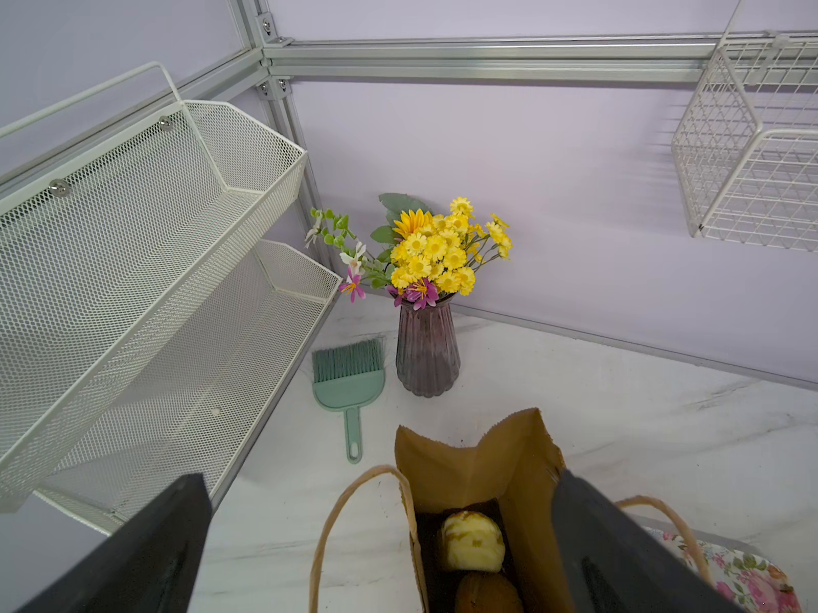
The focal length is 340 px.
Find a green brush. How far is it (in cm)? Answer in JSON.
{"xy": [348, 369], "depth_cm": 59.3}
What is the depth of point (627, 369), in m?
0.547
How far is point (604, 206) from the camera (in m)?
0.452
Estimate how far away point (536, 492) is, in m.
0.280
